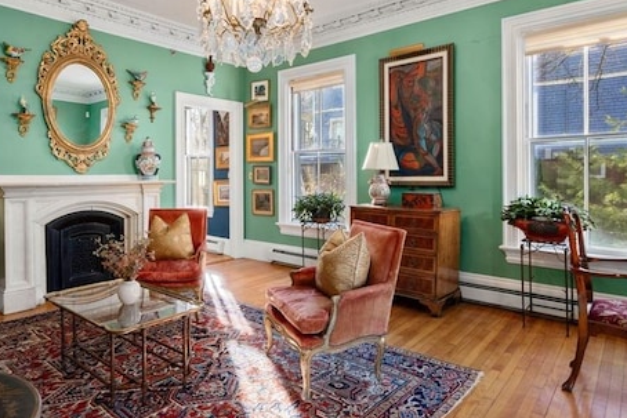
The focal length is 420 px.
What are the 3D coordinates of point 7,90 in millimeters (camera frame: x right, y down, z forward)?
(-3010, -1168, 3948)

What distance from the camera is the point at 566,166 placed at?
389 cm

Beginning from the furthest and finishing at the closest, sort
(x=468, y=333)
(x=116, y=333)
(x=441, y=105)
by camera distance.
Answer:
(x=441, y=105)
(x=468, y=333)
(x=116, y=333)

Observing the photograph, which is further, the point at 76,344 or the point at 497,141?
the point at 497,141

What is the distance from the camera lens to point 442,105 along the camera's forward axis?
4413mm

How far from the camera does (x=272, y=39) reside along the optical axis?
9.11 ft

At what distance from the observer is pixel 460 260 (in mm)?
4431

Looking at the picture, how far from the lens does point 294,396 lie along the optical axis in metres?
2.48

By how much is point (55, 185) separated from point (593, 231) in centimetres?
502

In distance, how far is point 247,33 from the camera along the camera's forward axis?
271 centimetres

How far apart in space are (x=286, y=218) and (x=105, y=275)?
7.94 feet

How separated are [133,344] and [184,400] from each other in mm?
886

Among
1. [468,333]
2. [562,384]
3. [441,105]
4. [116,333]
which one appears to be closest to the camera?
[116,333]

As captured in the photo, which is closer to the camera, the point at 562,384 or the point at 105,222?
the point at 562,384

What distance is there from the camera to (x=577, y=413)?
7.91ft

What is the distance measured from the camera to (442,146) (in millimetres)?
4449

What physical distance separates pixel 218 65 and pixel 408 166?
10.3 ft

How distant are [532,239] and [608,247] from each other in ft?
2.34

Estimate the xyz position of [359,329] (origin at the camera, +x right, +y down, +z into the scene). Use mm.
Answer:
(279, 738, 2643)

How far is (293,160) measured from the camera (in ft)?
19.1

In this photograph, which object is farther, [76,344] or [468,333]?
[468,333]

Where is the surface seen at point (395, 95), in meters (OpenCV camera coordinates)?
(0.91, -1.27, 4.73)

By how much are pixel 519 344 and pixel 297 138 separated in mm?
3639
